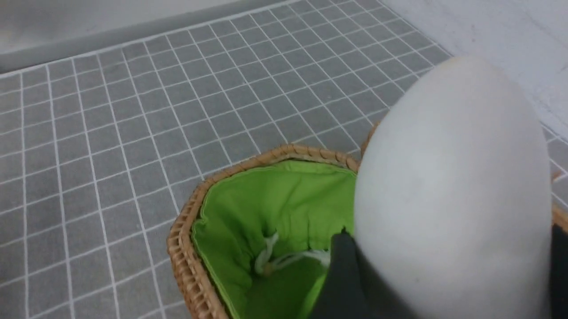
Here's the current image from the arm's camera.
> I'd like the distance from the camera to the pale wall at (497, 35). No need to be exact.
The depth is 56 centimetres.
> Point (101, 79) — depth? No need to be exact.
Roughly 64 centimetres.
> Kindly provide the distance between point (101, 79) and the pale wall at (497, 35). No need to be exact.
Around 59 centimetres.
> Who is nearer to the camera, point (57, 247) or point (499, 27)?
It looks like point (57, 247) is nearer.
